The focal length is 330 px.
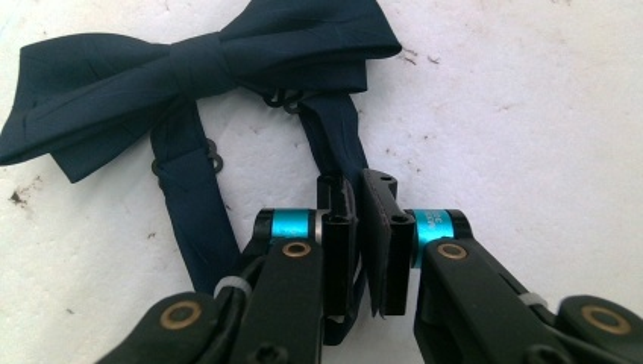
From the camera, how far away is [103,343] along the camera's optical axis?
0.365 ft

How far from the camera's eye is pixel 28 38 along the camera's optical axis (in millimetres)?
121

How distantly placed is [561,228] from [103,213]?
159 mm

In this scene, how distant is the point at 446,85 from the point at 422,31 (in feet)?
0.072

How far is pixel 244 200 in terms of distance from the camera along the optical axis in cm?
11.4

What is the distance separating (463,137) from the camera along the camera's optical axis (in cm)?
11.5

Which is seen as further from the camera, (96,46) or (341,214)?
(96,46)

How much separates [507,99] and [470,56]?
20 mm

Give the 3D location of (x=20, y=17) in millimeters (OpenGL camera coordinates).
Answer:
(-112, 61, -122)

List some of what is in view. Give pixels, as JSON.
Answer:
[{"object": "bow tie", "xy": [190, 69]}]

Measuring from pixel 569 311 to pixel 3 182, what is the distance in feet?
0.551

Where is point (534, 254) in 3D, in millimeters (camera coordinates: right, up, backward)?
(72, -24, -111)

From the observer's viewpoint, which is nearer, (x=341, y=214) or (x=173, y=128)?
(x=341, y=214)

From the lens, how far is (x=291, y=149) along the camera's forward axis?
0.116 metres

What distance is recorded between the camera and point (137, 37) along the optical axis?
0.120 metres

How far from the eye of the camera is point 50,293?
0.371 ft

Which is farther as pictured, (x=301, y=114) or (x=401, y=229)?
(x=301, y=114)

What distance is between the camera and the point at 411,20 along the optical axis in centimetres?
11.9
